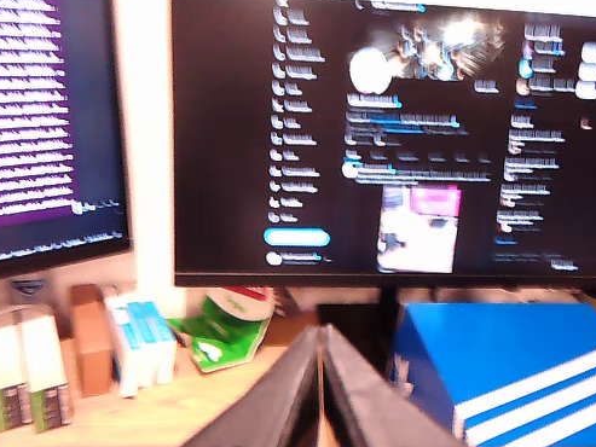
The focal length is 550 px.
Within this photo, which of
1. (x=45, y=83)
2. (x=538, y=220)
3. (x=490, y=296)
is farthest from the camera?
(x=490, y=296)

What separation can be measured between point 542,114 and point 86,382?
1.786 ft

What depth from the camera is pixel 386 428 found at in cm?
8.4

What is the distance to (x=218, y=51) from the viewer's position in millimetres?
521

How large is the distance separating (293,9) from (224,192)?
0.189 metres

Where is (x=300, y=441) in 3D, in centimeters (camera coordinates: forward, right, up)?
(9.7, 0.0, -3.9)

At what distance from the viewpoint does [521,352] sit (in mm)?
475

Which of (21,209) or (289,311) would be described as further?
(289,311)

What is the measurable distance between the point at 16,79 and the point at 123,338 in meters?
0.272

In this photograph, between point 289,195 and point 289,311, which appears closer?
point 289,195

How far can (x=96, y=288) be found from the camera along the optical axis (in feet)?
2.173

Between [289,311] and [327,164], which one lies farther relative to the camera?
[289,311]

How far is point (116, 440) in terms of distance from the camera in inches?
20.17

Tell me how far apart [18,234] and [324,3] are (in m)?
0.368

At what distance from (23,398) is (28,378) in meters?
0.018

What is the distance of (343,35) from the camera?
0.530m

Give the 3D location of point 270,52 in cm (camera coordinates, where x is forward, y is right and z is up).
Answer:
(52.6, -2.7, 16.4)

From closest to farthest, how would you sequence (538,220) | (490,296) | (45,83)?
(45,83) < (538,220) < (490,296)

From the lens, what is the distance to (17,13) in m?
0.489

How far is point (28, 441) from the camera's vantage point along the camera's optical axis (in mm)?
502

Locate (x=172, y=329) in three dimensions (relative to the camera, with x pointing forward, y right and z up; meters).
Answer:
(0.661, -0.151, -0.128)

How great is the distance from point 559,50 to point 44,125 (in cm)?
51.3

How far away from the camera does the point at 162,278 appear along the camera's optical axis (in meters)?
0.682
